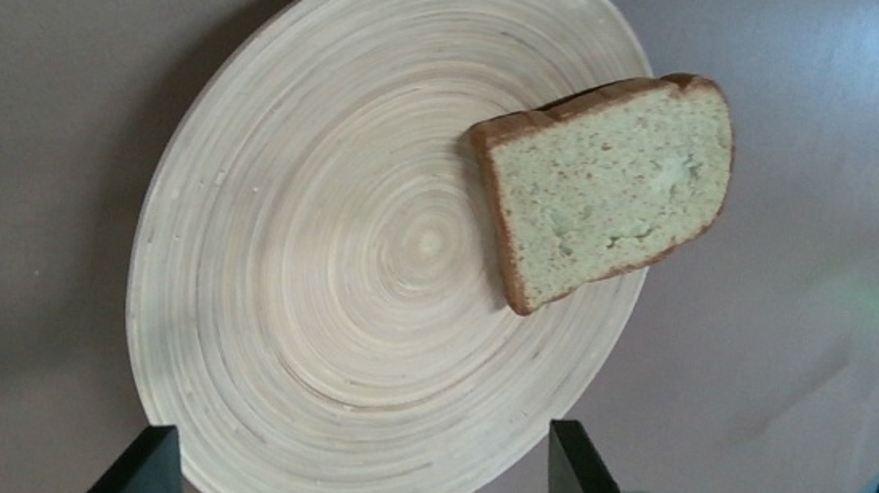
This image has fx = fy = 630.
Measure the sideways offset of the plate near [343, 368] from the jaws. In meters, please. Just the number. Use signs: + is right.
-0.02

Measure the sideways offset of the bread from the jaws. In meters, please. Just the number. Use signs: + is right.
+0.12

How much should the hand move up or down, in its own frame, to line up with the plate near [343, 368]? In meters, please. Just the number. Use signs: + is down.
+0.04

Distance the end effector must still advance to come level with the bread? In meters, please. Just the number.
0.17

